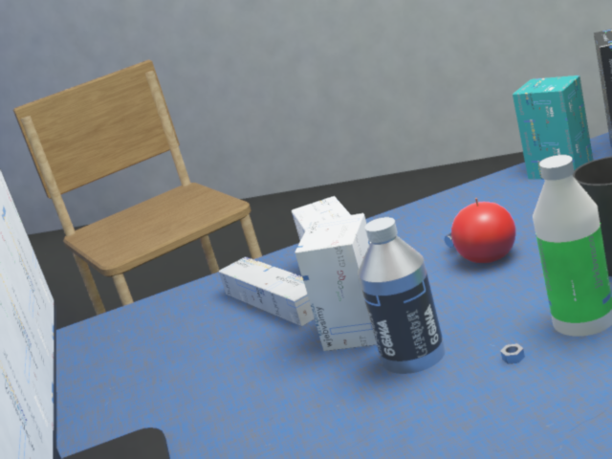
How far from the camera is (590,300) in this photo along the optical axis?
90.5 centimetres

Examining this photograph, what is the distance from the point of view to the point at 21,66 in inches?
159.10

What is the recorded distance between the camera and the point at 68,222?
104.86 inches

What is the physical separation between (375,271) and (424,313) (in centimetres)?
6.6

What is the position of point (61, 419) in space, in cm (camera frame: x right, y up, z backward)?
(-27.4, -21.3, -104.5)

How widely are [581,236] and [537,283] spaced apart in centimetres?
17.1

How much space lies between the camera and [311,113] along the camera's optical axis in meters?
3.82

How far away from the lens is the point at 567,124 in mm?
1259

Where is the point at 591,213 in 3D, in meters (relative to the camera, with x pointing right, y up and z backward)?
(0.270, 0.015, -0.880)

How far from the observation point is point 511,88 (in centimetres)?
358.2

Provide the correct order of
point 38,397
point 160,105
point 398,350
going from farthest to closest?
point 160,105 > point 398,350 > point 38,397

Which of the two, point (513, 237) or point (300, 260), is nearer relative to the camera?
point (300, 260)

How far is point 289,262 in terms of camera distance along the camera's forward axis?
128.5cm

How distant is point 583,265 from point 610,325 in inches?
3.08

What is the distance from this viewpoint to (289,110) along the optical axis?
12.581 ft

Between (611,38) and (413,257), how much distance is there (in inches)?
21.08

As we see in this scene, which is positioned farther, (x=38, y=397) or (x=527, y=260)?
(x=527, y=260)
